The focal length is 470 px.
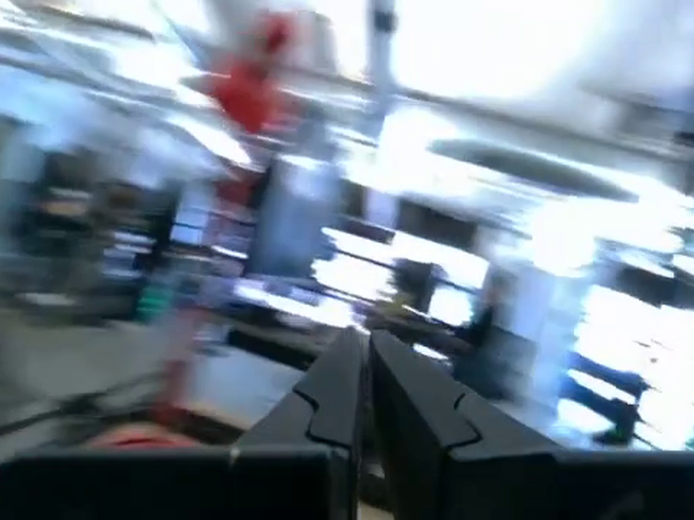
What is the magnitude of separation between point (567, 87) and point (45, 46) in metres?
4.140

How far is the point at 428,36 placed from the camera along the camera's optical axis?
10.086 feet

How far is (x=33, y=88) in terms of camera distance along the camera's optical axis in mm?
3935

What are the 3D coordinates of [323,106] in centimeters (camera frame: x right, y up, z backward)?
(-19.3, 119.7, -364.5)

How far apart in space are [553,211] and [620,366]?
126.3 cm

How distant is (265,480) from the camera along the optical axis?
36mm

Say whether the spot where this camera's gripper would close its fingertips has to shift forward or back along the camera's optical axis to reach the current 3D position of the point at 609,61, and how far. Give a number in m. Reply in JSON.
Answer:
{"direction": "forward", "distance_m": 2.790}

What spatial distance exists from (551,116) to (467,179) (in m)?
0.748

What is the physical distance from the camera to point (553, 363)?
3.664m

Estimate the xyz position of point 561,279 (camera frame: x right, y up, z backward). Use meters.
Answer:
(1.671, -0.154, -3.753)

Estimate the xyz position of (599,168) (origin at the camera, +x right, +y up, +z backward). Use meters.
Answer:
(1.888, 0.690, -3.624)

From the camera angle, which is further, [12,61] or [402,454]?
[12,61]

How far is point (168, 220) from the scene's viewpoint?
3997 millimetres

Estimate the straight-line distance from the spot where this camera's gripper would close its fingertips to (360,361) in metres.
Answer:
0.020

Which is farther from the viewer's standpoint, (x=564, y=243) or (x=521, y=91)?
(x=564, y=243)

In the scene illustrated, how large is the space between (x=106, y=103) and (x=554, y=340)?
425.7cm

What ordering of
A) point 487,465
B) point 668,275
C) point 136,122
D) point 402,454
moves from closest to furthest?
point 487,465 → point 402,454 → point 668,275 → point 136,122

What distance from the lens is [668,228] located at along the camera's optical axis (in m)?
3.723

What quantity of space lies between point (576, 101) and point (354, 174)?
63.80 inches

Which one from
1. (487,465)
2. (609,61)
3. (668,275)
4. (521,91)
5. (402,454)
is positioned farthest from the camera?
(668,275)

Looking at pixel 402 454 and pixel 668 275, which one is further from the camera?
pixel 668 275

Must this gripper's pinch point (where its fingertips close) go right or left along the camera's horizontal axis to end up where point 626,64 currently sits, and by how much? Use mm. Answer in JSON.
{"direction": "right", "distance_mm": 1654}

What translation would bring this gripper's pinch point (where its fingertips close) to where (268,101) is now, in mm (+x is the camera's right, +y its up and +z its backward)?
(-145, 302, -716)

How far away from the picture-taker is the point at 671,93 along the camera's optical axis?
2.970 m

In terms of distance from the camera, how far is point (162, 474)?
0.035 metres

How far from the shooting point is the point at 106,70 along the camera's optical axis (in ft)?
12.949

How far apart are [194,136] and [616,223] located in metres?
3.581
